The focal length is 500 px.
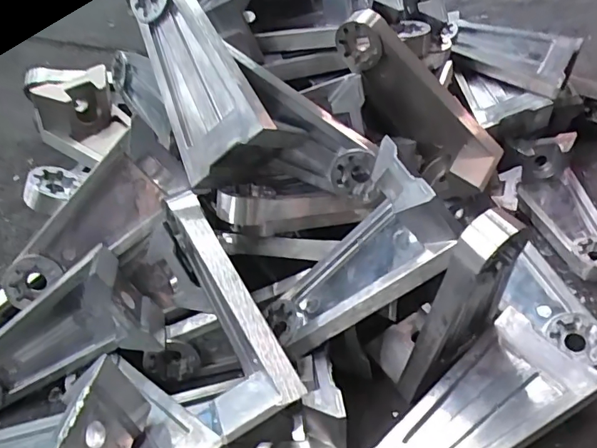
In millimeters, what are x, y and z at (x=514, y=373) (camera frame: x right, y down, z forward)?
(83, 58, 194)

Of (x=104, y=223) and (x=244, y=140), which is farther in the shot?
(x=104, y=223)

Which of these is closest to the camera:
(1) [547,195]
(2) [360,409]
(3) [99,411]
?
(3) [99,411]

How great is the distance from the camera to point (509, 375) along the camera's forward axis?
7.63 inches

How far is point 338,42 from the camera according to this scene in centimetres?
23.6

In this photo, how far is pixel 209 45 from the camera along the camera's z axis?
0.644ft

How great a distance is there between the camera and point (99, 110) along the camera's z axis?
276 mm

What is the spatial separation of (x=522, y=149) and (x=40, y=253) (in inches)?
10.65

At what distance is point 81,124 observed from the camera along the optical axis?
270 mm

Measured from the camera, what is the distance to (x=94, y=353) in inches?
8.82

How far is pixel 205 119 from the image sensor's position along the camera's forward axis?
0.201 meters

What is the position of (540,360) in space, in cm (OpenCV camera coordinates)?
(9.3, 5.3, 19.4)

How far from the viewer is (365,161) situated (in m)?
0.211

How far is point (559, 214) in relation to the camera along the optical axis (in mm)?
289

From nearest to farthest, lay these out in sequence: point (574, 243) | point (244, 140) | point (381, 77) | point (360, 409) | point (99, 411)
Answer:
1. point (99, 411)
2. point (244, 140)
3. point (360, 409)
4. point (381, 77)
5. point (574, 243)

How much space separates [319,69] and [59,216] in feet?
0.463

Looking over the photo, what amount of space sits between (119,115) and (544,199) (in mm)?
255

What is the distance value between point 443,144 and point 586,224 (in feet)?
0.328

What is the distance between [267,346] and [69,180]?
0.448ft

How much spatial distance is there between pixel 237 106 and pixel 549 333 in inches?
6.49

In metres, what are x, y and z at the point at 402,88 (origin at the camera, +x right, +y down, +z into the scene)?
(0.050, -0.065, 0.240)

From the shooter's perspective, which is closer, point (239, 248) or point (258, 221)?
point (258, 221)

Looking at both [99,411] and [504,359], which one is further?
[504,359]
